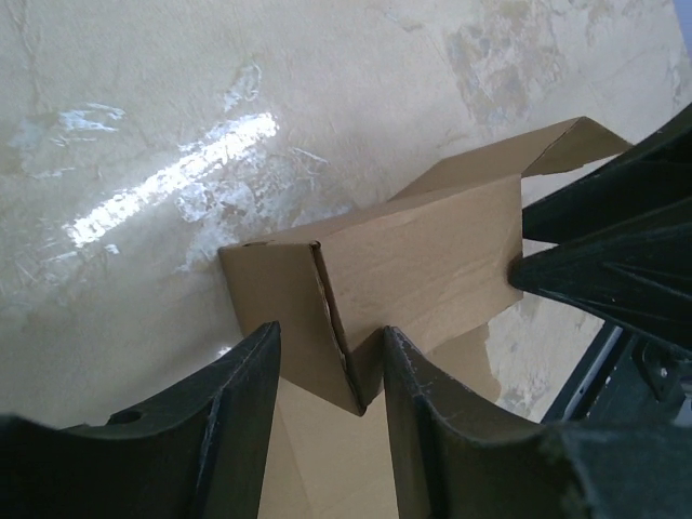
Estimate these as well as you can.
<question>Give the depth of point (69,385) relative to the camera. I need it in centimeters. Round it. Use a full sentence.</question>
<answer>Relative to the camera, point (69,385) sits at a depth of 18 centimeters.</answer>
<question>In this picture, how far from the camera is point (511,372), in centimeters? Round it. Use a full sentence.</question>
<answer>The camera is separated from point (511,372) by 33 centimeters.</answer>
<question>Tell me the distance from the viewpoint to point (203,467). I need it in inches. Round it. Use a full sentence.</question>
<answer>The z-distance from the camera to point (203,467) is 3 inches.</answer>
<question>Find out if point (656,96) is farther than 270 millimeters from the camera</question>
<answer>yes</answer>
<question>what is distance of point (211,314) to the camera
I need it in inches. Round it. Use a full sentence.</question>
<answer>Relative to the camera, point (211,314) sits at a depth of 8 inches.</answer>
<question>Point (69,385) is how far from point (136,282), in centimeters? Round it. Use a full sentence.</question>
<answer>From point (136,282) to point (69,385) it is 5 centimeters.</answer>
